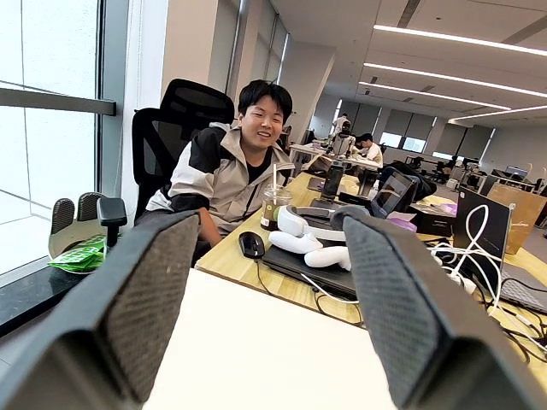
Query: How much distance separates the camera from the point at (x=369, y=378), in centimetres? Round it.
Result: 38 centimetres.
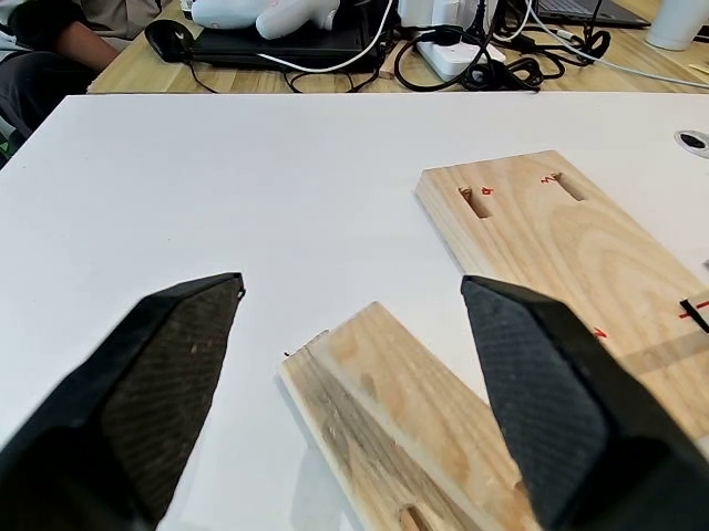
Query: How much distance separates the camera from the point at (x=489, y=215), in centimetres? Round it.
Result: 28 centimetres.
